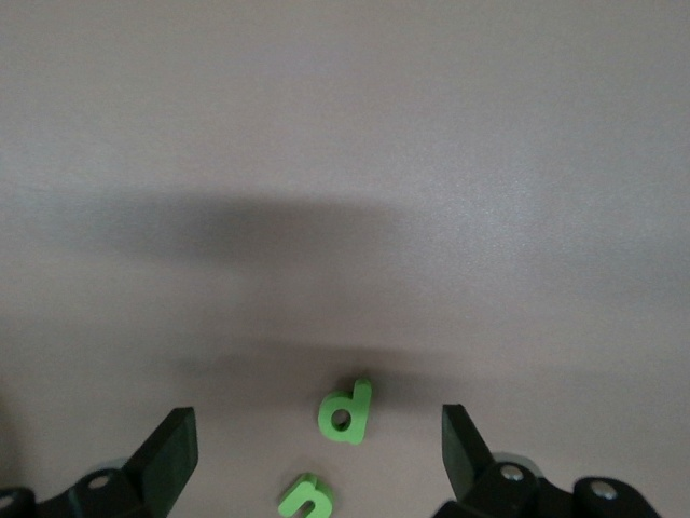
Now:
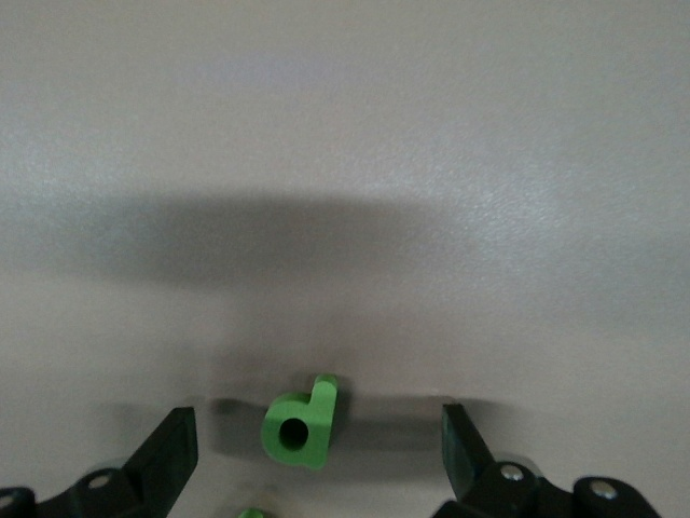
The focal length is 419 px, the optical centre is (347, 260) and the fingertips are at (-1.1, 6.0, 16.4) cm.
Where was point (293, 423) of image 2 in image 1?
[341, 412]
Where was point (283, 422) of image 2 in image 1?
[333, 412]
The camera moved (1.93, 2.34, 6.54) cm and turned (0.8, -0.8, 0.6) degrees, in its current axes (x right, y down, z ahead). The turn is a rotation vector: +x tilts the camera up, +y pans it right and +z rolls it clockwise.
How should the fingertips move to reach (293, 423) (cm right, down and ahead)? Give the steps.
Match in image 1: (341, 412)
Lens distortion: small
With the camera's turn undone = (341, 412) rotated by (-0.8, 0.8, -0.6) degrees = (348, 419)
Parallax in x = 348 - 293 = 55 px
Pixels from centre = 348 - 347 = 1 px
Depth = (focal length * move right - pixels from centre * move ahead) / parallax = (419 * 1.93 - 1 * 6.54) / 55 = (808.67 - 6.54) / 55 = 802.13 / 55 = 14.6 cm
Right of the camera = (x - centre x) * depth / focal length = (293 - 347) * 14.6 / 419 = -1.9 cm
Down from the camera = (y - centre y) * depth / focal length = (423 - 260) * 14.6 / 419 = 5.7 cm
Offset = (right, down, depth) - fingertips = (-1.9, 5.7, 14.6) - (-1.1, 6.0, 16.4) = (-0.8, -0.3, -1.8) cm
Between the fingers? yes
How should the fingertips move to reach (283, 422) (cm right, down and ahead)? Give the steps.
Match in image 1: (333, 412)
Lens distortion: small
With the camera's turn undone = (333, 412) rotated by (-0.8, 0.8, -0.6) degrees = (340, 419)
Parallax in x = 340 - 283 = 57 px
Pixels from centre = 340 - 347 = -7 px
Depth = (focal length * move right - pixels from centre * move ahead) / parallax = (419 * 1.93 - (-7) * 6.54) / 57 = (808.67 - (-45.78)) / 57 = 854.45 / 57 = 15.0 cm
Right of the camera = (x - centre x) * depth / focal length = (283 - 347) * 15.0 / 419 = -2.3 cm
Down from the camera = (y - centre y) * depth / focal length = (422 - 260) * 15.0 / 419 = 5.8 cm
Offset = (right, down, depth) - fingertips = (-2.3, 5.8, 15.0) - (-1.1, 6.0, 16.4) = (-1.2, -0.2, -1.4) cm
Between the fingers? yes
